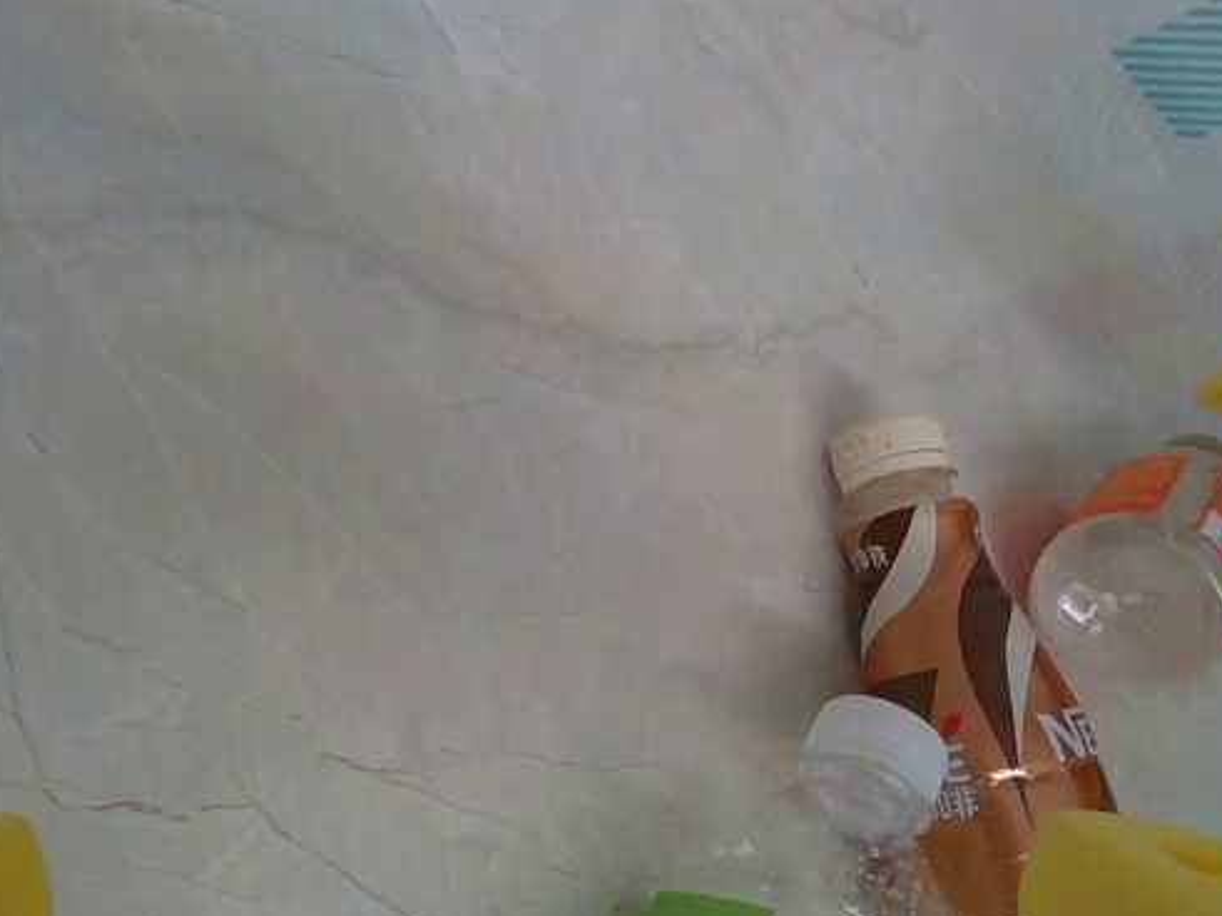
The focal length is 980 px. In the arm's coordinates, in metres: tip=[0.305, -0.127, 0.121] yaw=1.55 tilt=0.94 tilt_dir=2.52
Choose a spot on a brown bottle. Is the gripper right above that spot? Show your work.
Brown bottle: pixel (951, 653)
Where the gripper would land: (172, 825)
Error right in the image ≈ 0.183 m
Error up in the image ≈ 0.037 m
Image right, in the arm's axes = (cos(yaw), sin(yaw)) = (cos(1.55), sin(1.55)) = (0.021, 1.000)
Image up, in the arm's axes = (-sin(yaw), cos(yaw)) = (-1.000, 0.021)
Move = error right * image right + error up * image up = 0.183 * (0.021, 1.000) + 0.037 * (-1.000, 0.021) = (-0.033, 0.184) m
Target = tip + move = (0.305, -0.127) + (-0.033, 0.184) = (0.272, 0.057) m
Distance to move = sqrt((-0.033)^2 + 0.184^2) = 0.187 m
Lined up (within 0.02 m)? 0.187 >= 0.02, so no
